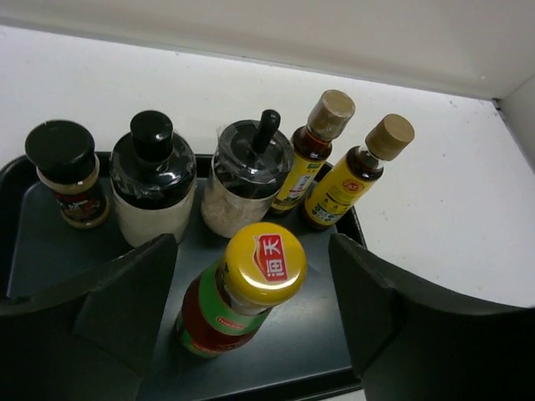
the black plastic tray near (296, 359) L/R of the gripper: Right
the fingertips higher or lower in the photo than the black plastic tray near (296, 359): Higher
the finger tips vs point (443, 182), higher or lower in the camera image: Lower
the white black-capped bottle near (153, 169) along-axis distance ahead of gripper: 7.3 cm
